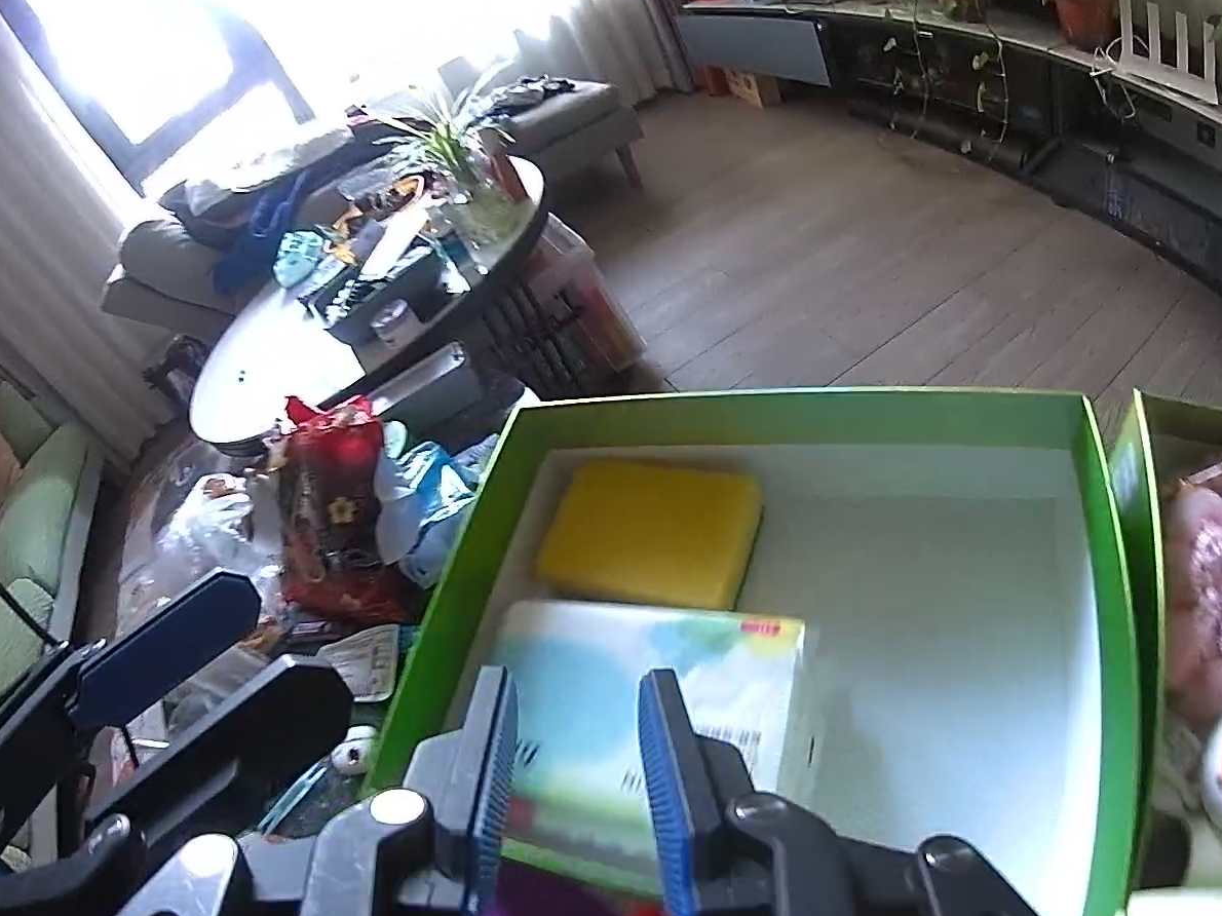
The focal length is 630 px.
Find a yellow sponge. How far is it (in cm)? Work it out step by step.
Location: (650, 533)
Edges: (549, 524), (754, 542)
Span in the image = √((754 - 549)² + (542 - 524)²) = 206 px
Physical span ≈ 10.0 cm
Depth = focal length × physical span / span in the image = 630 × 10.0 / 206 = 30.6 cm
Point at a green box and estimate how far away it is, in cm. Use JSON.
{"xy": [1117, 578], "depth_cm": 15.3}
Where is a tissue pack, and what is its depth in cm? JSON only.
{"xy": [732, 681], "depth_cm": 22.3}
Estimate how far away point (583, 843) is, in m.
0.21
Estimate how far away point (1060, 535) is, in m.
0.22
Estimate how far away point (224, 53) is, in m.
1.46
